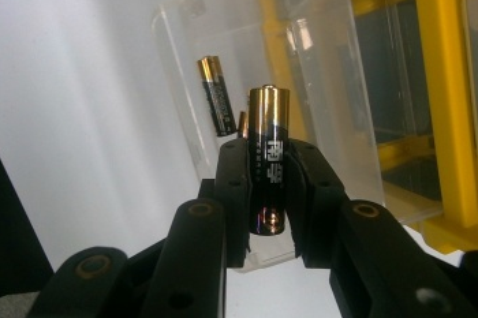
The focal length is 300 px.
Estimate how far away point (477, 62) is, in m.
0.110
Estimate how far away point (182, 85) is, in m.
0.303
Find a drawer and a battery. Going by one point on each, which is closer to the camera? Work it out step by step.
Drawer: at (336, 96), depth ≈ 19.2 cm
Battery: at (268, 165), depth ≈ 10.6 cm
Depths: 10.6 < 19.2
Closer: battery
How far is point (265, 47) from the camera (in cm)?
30.6
